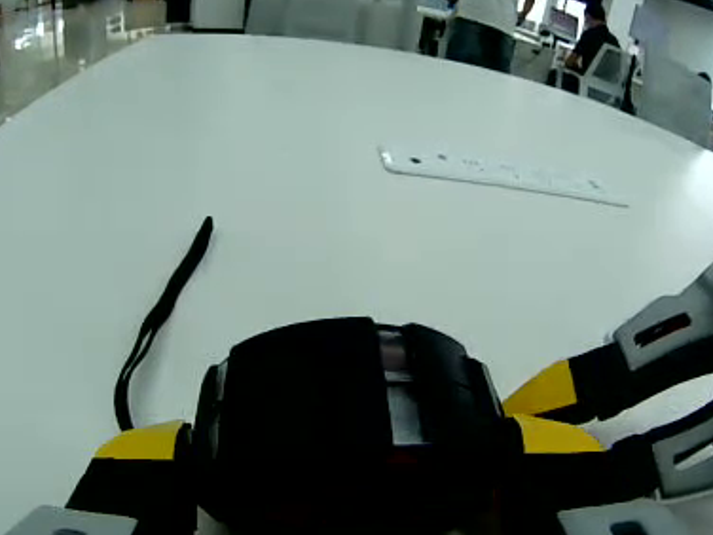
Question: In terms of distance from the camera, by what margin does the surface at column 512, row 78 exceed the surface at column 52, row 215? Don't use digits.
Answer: Fifty-nine centimetres.

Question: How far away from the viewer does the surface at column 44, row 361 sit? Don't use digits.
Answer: Fifteen centimetres.

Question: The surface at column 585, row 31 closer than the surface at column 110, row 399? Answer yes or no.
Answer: No.

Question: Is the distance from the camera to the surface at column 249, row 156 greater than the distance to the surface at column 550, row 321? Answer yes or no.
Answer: Yes.

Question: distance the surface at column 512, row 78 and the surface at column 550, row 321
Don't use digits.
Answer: Seventy-nine centimetres.

